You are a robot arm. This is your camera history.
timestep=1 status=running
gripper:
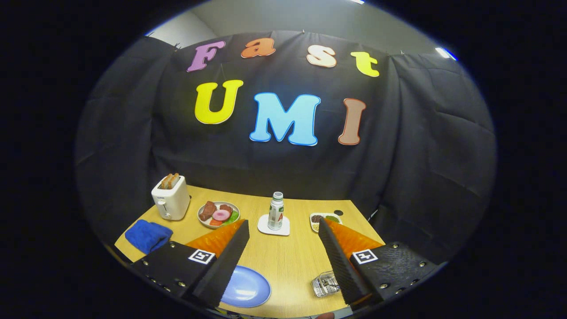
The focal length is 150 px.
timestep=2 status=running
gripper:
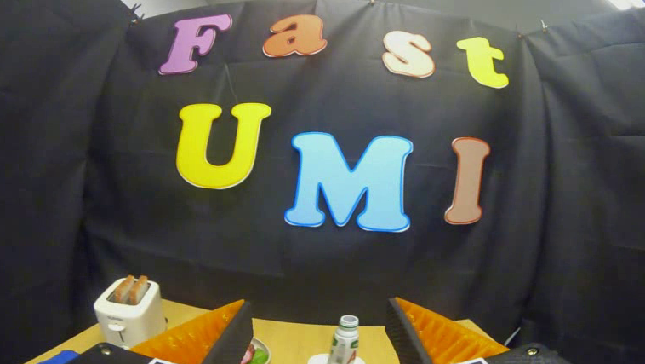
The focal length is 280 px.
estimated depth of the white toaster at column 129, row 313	382 mm
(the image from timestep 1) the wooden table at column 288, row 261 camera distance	374 mm
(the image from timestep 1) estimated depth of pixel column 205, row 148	712 mm
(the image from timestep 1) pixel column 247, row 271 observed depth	295 mm
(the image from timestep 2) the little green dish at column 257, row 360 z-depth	484 mm
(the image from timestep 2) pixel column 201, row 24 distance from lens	792 mm
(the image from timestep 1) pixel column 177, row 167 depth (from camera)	750 mm
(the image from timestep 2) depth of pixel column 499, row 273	695 mm
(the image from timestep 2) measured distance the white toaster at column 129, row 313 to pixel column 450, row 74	1086 mm
